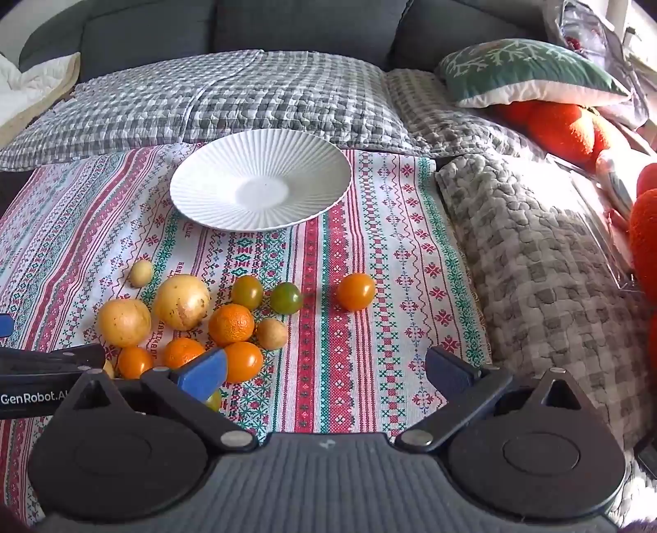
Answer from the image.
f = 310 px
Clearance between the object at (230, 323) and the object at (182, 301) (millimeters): 13
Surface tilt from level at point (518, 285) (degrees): 55
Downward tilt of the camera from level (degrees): 51
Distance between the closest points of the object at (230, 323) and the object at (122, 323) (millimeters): 52
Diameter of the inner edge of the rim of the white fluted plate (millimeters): 196
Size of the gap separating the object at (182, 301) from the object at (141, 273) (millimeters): 46
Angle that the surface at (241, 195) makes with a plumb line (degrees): 85
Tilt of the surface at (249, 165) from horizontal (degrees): 25
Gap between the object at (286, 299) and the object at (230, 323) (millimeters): 24
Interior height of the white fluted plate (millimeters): 34
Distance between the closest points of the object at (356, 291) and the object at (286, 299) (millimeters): 32
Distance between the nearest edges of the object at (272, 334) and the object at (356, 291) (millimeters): 53
